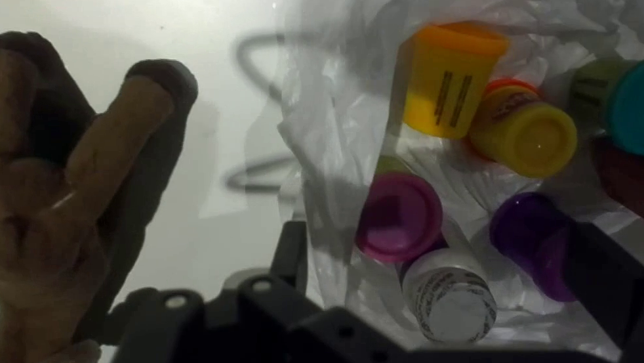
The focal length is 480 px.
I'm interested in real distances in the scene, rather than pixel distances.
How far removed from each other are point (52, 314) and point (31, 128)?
0.099 m

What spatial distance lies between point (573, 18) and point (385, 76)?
11.3 centimetres

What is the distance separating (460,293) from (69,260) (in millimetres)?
186

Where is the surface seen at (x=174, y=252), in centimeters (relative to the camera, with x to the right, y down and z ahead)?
(-9.5, 4.6, 31.8)

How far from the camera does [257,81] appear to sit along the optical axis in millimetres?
280

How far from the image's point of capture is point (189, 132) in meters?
0.290

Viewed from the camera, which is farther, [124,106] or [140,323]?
[124,106]

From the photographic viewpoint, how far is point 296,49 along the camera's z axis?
0.881 feet

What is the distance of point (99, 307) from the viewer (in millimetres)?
327

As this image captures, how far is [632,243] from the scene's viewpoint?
0.316 meters

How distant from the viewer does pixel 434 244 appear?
0.845ft

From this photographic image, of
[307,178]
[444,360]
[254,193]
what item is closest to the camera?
[444,360]

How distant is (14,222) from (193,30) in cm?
13.0

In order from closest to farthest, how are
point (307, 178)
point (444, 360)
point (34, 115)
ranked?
point (444, 360), point (307, 178), point (34, 115)

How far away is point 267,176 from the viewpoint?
30.1 centimetres

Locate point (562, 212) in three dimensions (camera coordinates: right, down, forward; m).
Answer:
(0.146, 0.019, 0.286)

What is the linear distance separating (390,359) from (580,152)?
0.265 meters

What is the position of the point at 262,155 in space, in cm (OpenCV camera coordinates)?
(-3.6, -1.6, 29.6)

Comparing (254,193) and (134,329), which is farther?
(254,193)

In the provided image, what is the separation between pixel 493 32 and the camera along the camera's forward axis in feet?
0.790

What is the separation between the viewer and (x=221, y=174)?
30.0 centimetres

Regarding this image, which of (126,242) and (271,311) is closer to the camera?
(271,311)

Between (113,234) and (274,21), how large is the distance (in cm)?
15.5
